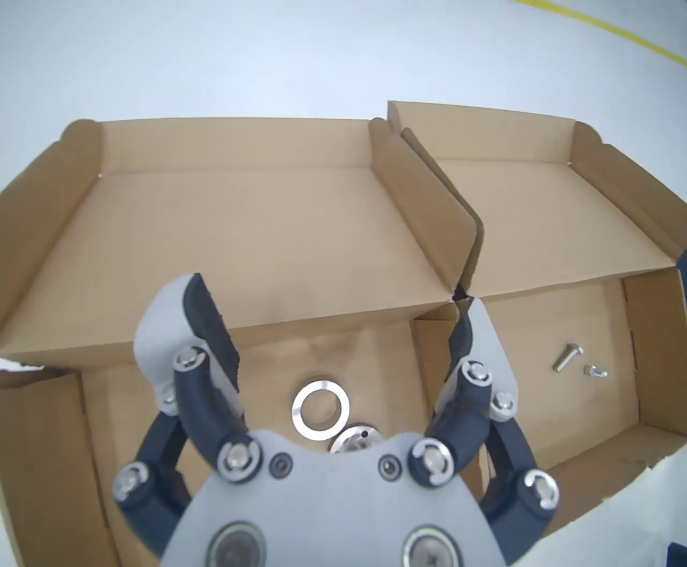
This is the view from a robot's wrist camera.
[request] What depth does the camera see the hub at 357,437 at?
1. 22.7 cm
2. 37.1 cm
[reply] 1
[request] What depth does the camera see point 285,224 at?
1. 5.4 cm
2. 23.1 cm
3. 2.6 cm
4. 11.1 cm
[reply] 2
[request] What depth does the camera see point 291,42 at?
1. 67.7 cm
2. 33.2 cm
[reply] 2
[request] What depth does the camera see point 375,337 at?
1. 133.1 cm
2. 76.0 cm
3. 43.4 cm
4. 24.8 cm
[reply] 4
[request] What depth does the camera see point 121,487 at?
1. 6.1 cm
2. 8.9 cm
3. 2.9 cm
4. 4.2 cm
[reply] 1
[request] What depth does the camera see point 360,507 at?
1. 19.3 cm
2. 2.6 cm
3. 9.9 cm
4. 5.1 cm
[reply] 4
